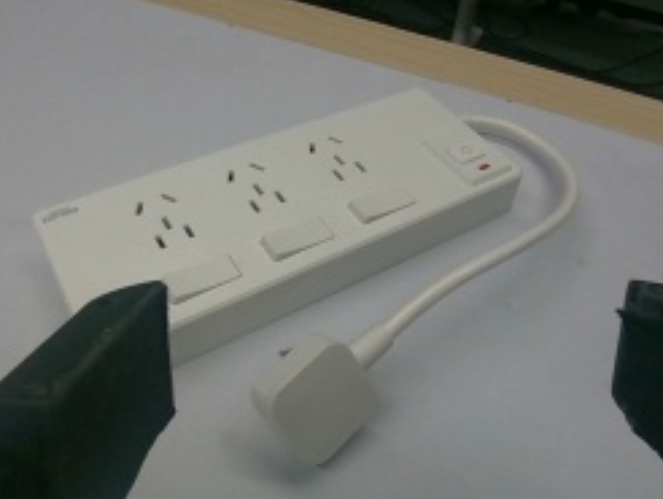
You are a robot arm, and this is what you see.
Q1. If a slot were cut just big enough for the power strip to pass through lying flat, could the plug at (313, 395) also pass through it?
A1. yes

Q2. Would a positive result for the width of the plug minus the width of the power strip indicate a calculation mistake?
A2. yes

Q3. In a y-up frame laid over the photo, is the y component of the offset vector from the power strip toward the plug negative or positive?
A3. negative

